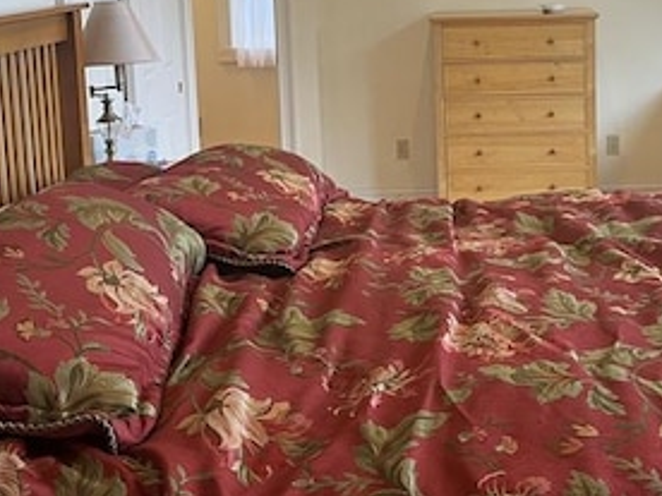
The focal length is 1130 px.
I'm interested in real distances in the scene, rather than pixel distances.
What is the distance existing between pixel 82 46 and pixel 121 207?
4.18ft

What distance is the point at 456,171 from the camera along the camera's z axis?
5596 mm

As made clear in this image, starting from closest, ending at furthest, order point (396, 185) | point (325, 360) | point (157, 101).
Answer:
1. point (325, 360)
2. point (157, 101)
3. point (396, 185)

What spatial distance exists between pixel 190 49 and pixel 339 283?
2925mm

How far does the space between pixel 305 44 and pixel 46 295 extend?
151 inches

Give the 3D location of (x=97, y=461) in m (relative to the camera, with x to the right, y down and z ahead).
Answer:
(-0.34, 0.31, 1.75)

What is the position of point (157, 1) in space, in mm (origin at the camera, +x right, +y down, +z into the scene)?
(-716, -1018, 4671)

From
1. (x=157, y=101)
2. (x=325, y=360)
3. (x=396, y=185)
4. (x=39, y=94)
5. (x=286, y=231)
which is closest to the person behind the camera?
(x=325, y=360)

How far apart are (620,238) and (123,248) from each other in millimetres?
1149

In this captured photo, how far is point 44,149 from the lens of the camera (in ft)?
10.9

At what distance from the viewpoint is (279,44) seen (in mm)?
5603

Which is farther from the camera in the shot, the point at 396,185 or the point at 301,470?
the point at 396,185

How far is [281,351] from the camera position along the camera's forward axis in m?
2.12

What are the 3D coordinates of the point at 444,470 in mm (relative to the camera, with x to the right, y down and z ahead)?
(164, 315, 1653)

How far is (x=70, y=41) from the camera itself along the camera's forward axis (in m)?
3.43

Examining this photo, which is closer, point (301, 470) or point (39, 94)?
point (301, 470)

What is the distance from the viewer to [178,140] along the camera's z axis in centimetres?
497

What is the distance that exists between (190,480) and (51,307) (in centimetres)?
43

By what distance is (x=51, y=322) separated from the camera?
6.27 feet

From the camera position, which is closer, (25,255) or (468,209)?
(25,255)

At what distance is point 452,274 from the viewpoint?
246cm

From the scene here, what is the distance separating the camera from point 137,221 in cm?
235

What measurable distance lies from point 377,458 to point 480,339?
0.44 m
